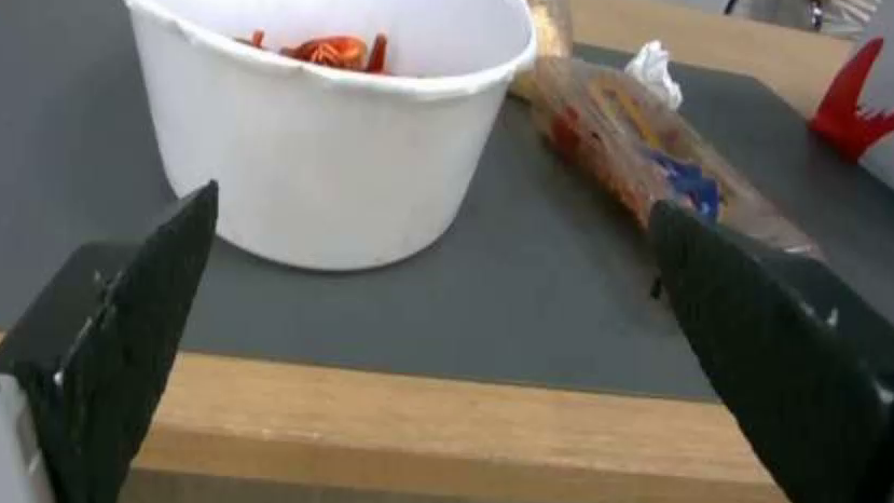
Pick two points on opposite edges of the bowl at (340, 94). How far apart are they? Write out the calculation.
Real size ≈ 17.3 cm
Endpoints: (135, 40), (490, 134)
Apparent size = √((490 - 135)² + (134 - 40)²) = 367 px
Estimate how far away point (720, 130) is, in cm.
50.0
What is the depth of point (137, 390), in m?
0.088
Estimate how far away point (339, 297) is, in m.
0.264
